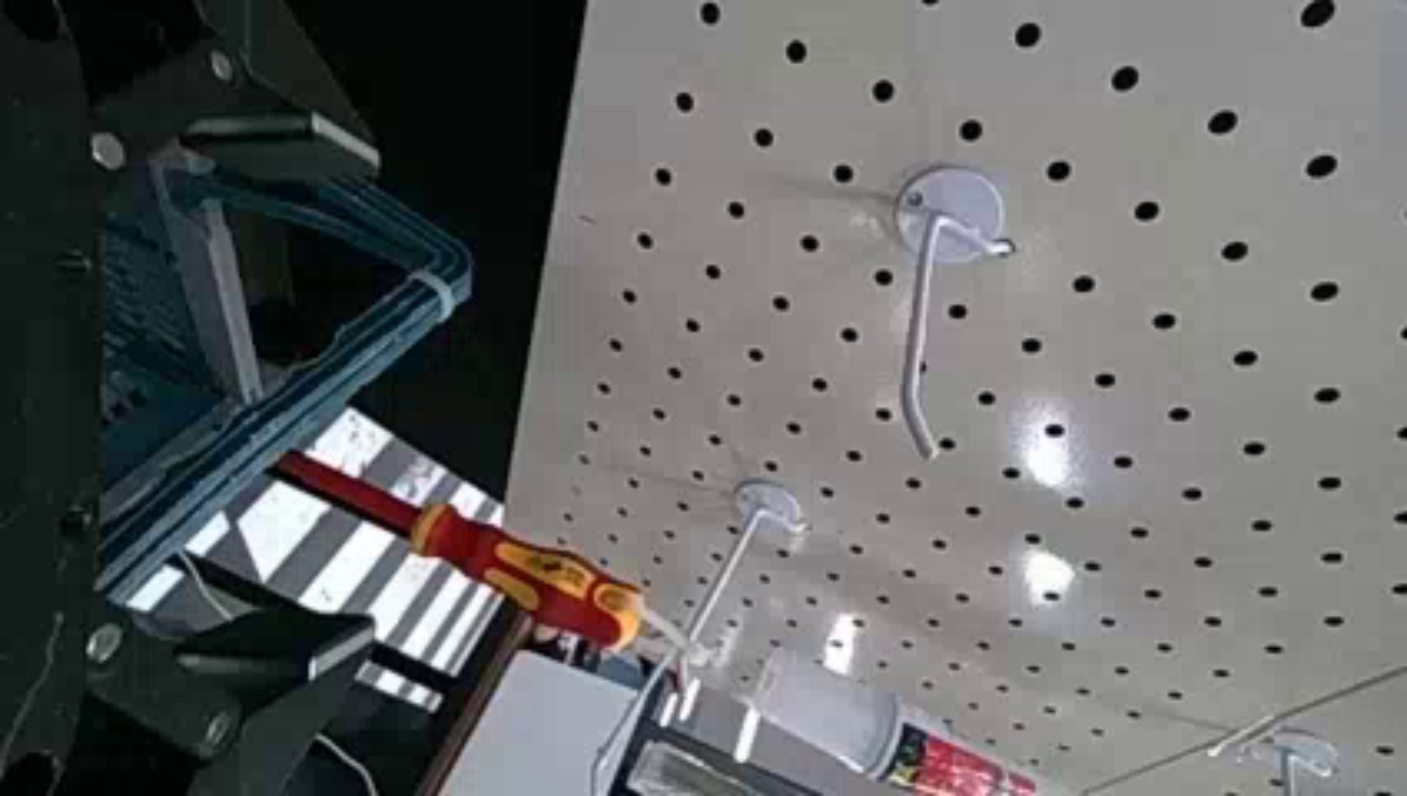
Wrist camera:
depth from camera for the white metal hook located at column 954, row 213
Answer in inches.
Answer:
9.1 inches.
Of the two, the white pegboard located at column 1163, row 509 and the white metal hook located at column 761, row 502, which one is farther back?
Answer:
The white metal hook.
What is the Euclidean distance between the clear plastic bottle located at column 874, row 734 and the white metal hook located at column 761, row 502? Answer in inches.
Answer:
4.5 inches.
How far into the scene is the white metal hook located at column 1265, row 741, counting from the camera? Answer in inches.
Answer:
13.9 inches.
